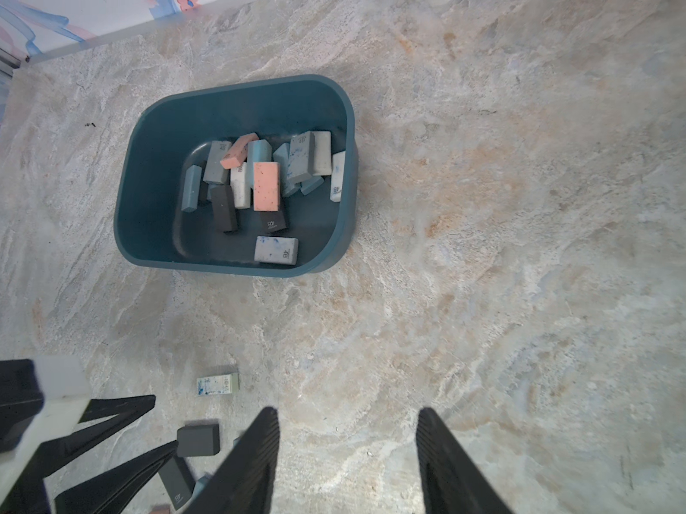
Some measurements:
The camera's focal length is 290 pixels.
To keep a napkin apart from the speckled pink eraser at (237,153), which side of the photo, right or left, should it be placed on?
=> right
Would shifting the gripper slightly leftward, as seen by the camera, bring it nearer to the white-sleeved eraser at (275,250)?
=> yes
The blue eraser at (194,171) sits toward which compass direction, west or east, if this photo was taken with the camera level and looking south?
=> east
With col = int(2 * x / width), which index would the blue eraser at (194,171) get, column 1 or column 0?
=> column 0
Which side, left or right, should the arm veer to deliberately nudge the speckled pink eraser at (237,153)?
=> left
